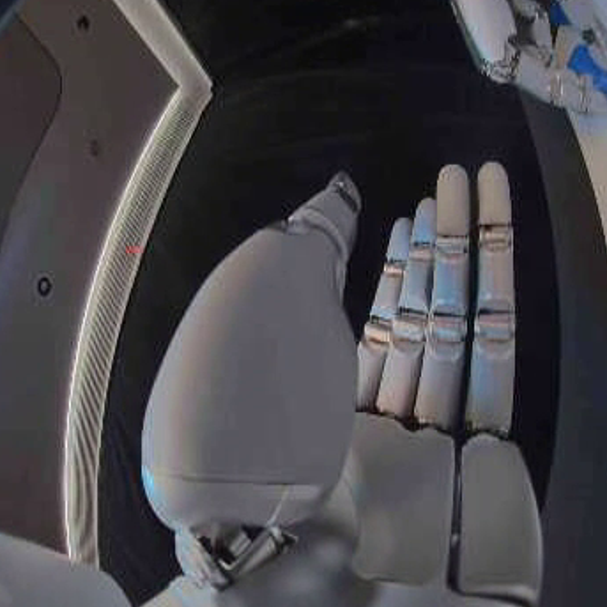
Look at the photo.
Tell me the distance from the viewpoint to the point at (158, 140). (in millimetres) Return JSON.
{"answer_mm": 1318}
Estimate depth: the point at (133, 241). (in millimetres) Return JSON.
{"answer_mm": 1316}
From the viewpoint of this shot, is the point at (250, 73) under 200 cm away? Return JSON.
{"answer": true}
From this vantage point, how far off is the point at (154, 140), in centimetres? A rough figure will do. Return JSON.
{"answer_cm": 131}
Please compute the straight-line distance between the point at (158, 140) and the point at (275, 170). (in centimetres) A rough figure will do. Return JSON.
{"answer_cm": 107}
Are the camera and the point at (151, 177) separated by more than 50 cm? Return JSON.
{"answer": true}
